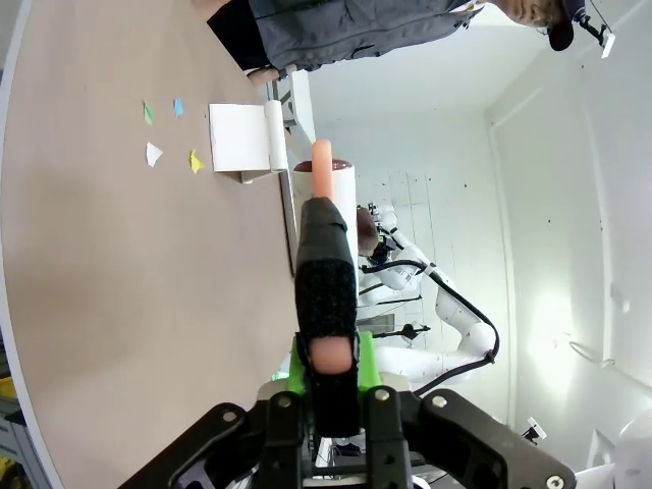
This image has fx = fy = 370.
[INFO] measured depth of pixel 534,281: 3583mm.
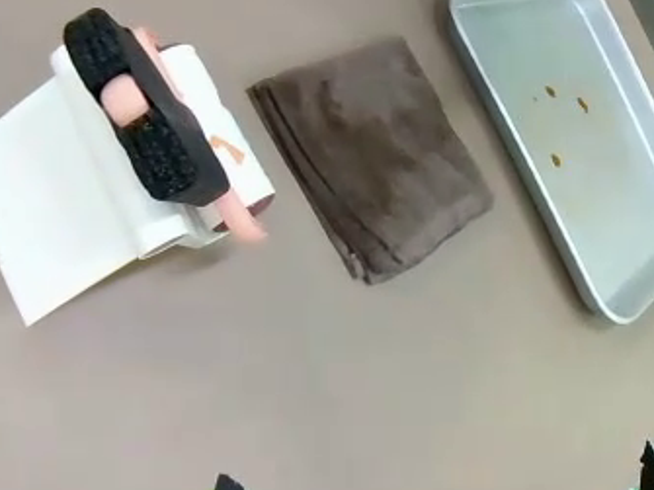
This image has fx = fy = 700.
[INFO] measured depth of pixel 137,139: 259mm.
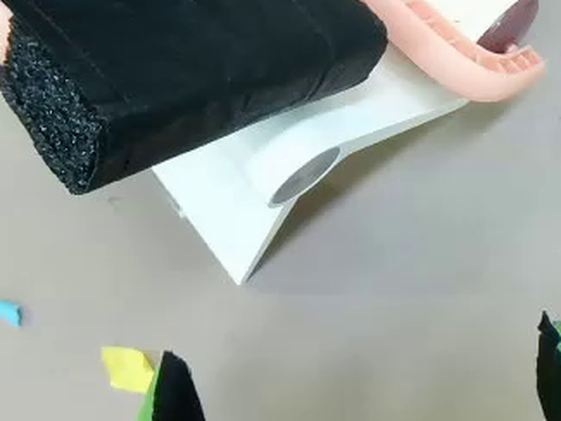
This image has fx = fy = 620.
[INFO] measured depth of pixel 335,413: 238mm.
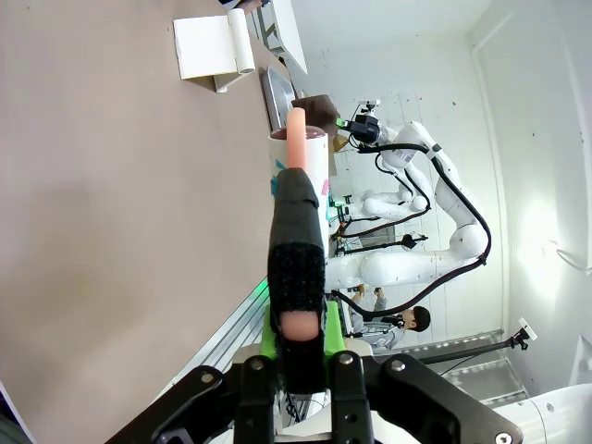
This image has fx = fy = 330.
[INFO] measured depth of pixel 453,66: 3736mm.
